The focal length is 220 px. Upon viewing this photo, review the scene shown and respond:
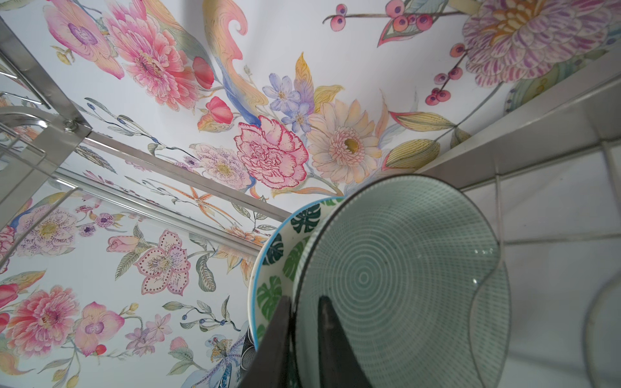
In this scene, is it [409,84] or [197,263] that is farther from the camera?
[197,263]

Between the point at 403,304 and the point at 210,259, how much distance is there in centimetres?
67.6

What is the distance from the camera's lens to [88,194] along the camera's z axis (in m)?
0.624

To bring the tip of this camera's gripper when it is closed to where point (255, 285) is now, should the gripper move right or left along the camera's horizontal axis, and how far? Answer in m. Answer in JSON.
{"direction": "left", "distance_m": 0.028}

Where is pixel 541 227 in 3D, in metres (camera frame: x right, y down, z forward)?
(0.144, 0.025, 0.130)

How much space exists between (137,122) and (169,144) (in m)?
0.058

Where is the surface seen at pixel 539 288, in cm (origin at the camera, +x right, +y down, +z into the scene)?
(13.2, 5.5, 12.1)

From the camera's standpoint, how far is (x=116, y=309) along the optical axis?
0.556m

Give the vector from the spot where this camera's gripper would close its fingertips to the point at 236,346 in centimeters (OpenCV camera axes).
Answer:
(-18.9, 38.8, 53.1)

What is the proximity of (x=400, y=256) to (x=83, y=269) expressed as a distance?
776 mm

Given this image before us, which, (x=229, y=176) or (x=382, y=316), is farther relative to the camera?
(x=229, y=176)

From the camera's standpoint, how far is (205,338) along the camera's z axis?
604mm

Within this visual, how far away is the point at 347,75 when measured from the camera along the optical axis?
22.6cm

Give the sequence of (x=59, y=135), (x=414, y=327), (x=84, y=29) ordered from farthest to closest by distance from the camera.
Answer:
(x=84, y=29), (x=59, y=135), (x=414, y=327)

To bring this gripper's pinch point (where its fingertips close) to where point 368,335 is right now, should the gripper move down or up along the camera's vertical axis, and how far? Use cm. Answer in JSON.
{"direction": "down", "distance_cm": 3.0}

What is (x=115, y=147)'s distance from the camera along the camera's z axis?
8.76 inches

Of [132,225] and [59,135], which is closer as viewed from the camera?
[59,135]

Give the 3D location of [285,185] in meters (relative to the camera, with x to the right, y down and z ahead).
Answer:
(-0.032, 0.002, 0.413)

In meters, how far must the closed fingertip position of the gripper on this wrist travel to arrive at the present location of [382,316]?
0.062

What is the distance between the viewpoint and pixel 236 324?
2.120 feet

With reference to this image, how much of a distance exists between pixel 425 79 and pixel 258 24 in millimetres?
169

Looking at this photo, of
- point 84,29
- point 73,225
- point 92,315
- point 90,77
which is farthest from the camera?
point 73,225

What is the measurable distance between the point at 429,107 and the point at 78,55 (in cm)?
45.1

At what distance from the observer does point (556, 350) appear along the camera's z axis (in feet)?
0.353

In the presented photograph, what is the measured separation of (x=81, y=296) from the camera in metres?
0.539

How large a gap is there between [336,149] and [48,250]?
2.493 feet

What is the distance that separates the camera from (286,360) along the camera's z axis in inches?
2.74
